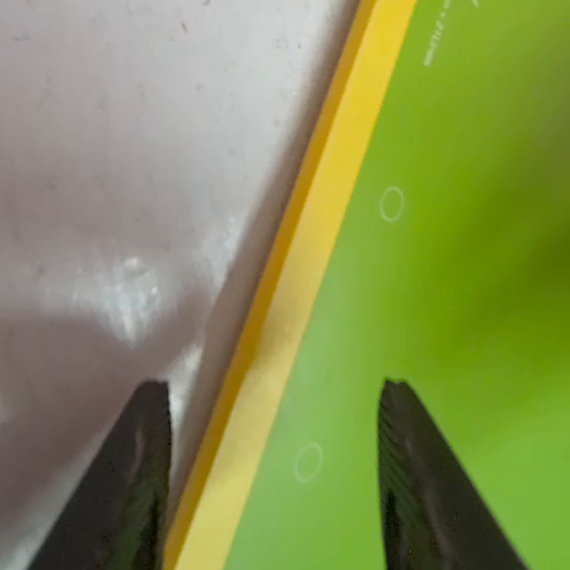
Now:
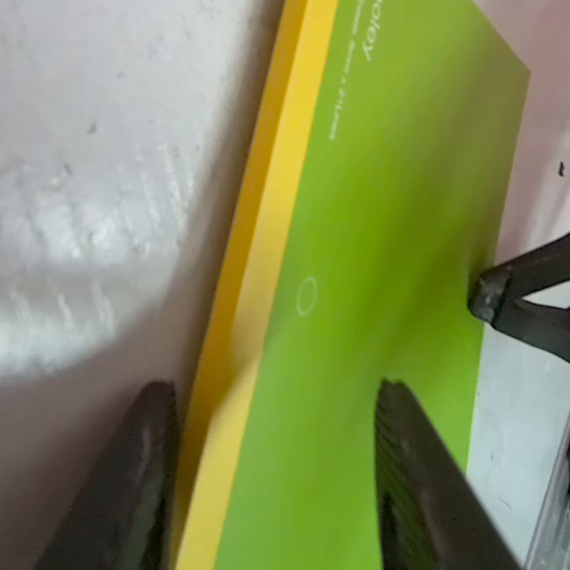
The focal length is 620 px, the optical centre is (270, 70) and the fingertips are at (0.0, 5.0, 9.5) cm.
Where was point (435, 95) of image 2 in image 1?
[567, 69]
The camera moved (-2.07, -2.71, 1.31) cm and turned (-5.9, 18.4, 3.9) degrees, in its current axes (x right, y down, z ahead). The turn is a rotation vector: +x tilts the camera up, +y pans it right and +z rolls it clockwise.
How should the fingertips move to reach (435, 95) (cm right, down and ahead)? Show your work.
In image 1: (567, 69)
Lens distortion: small
Without the rotation = (567, 69) rotated by (5.9, -18.4, -3.9) degrees = (347, -5)
Disparity in y = -5 - 95 = -100 px
Pixels from centre = -5 - 70 = -75 px
Depth = (focal length * move down - pixels from centre * move ahead) / disparity = (620 * (-2.71) - (-75) * 1.31) / (-100) = (-1680.2 - (-98.25)) / (-100) = -1581.95 / (-100) = 15.8 cm
Right of the camera = (x - centre x) * depth / focal length = (435 - 270) * 15.8 / 620 = 4.2 cm
Down from the camera = (y - centre y) * depth / focal length = (95 - 70) * 15.8 / 620 = 0.6 cm
Offset = (right, down, depth) - fingertips = (4.2, 0.6, 15.8) - (0.0, 5.0, 9.5) = (4.2, -4.4, 6.3) cm
Between the fingers? no
